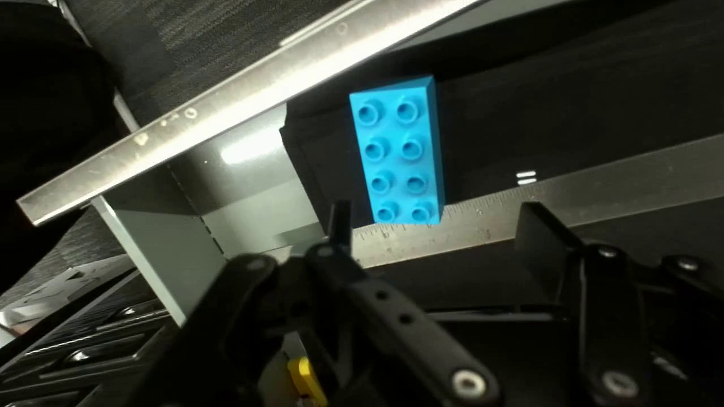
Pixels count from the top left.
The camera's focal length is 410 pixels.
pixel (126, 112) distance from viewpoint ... 135.5 cm
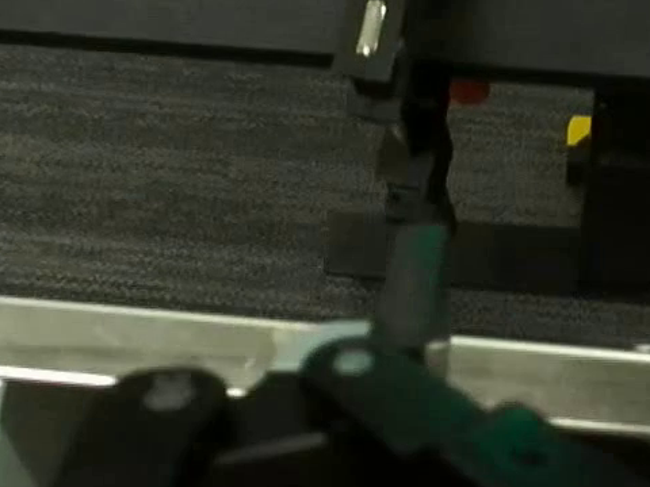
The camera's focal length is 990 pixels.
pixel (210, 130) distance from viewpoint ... 129.1 cm
